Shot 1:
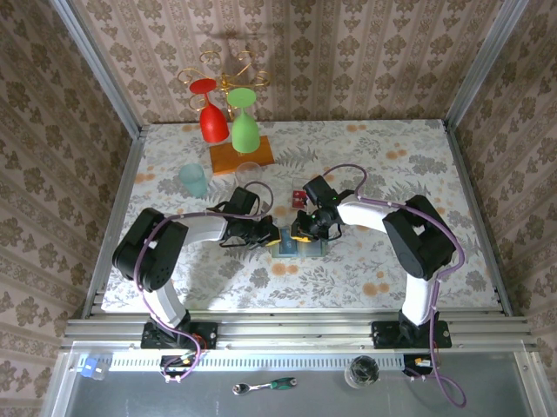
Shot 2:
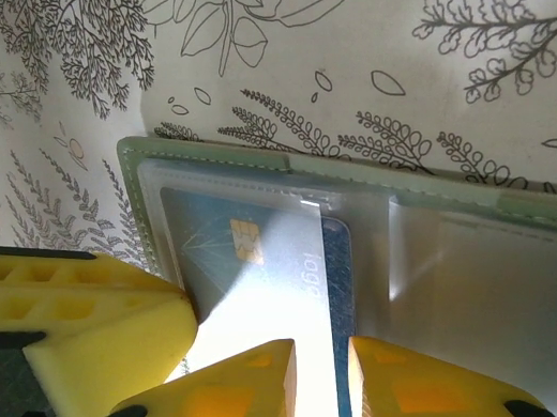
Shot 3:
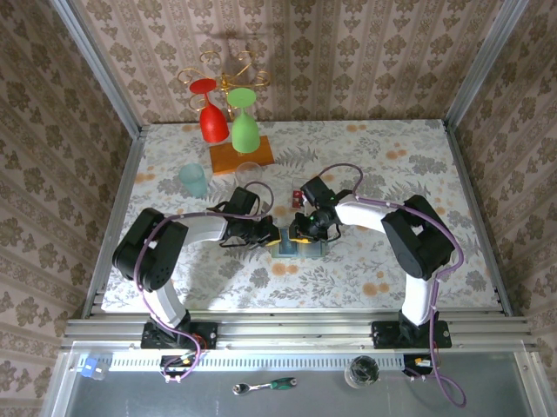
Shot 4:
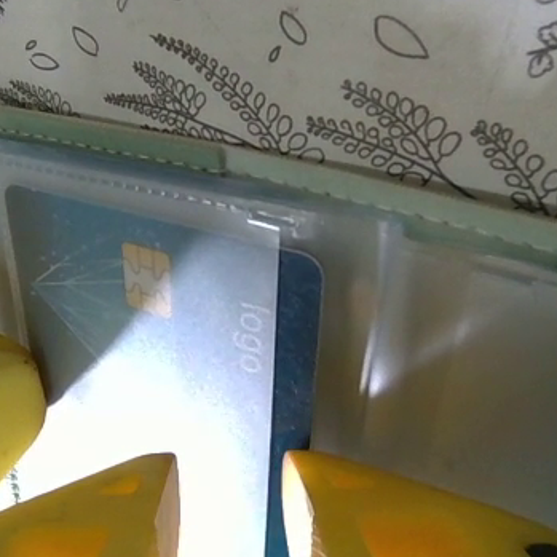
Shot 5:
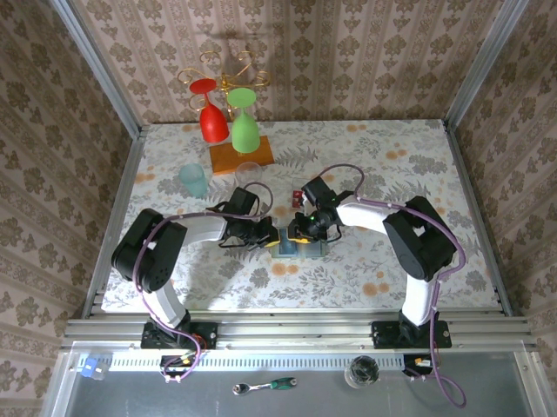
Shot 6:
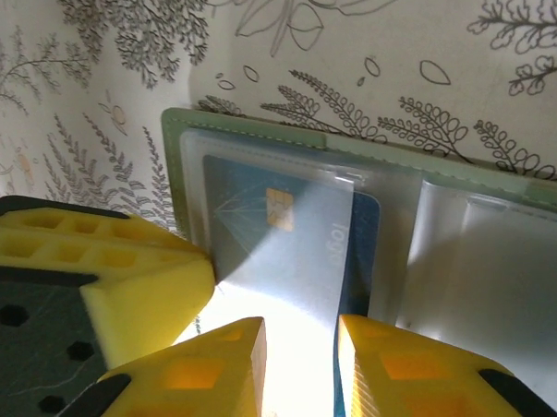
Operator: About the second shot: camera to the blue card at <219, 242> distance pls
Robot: The distance from the camera to the blue card at <219, 242> comes out to 0.102m.
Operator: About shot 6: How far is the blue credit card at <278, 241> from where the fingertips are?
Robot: The distance separating the blue credit card at <278, 241> from the fingertips is 0.024m.
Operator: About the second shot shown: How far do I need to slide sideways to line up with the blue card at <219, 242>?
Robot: The arm's lateral step to align the jaws with the blue card at <219, 242> is 0.025m left.
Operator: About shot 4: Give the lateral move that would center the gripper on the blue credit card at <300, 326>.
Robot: Measured left/right from the fingertips, the blue credit card at <300, 326> sits 0.008m right.
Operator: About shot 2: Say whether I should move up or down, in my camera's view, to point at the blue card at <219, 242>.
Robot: Pointing the TCP at the blue card at <219, 242> means moving it in the image up.
